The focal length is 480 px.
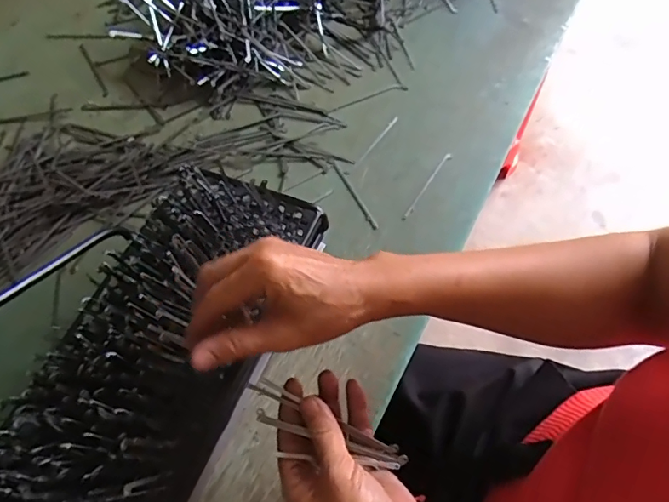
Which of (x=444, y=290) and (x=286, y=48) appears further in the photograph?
(x=286, y=48)

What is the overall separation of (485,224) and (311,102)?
781 millimetres

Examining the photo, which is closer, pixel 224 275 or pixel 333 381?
pixel 224 275

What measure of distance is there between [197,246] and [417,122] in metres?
0.336

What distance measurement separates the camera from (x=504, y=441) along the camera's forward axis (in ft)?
1.358

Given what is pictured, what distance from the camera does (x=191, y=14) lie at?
2.083 feet

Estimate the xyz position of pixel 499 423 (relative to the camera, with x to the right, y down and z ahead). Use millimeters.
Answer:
(148, 155, 436)

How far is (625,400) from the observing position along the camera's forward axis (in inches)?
10.86

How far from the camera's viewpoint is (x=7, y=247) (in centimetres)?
52.3

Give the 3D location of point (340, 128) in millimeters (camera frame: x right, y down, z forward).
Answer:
(8, -153, 604)

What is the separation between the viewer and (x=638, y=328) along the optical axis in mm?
346

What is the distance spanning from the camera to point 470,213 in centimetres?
54.5

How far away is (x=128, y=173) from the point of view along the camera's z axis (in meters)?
0.559

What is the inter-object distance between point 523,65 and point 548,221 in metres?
0.733

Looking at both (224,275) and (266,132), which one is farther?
(266,132)

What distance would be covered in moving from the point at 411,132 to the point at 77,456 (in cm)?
48.3

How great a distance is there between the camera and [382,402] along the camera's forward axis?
44.6 cm

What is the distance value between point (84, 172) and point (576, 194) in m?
1.195

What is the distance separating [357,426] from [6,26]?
0.756 metres

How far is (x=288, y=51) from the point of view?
65.1 cm

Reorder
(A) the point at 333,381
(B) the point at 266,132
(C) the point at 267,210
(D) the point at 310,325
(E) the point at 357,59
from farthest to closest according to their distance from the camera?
(E) the point at 357,59
(B) the point at 266,132
(C) the point at 267,210
(A) the point at 333,381
(D) the point at 310,325

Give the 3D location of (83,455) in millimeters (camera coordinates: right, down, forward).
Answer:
(-165, 135, 320)

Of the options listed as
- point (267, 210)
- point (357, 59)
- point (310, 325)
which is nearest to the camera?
point (310, 325)
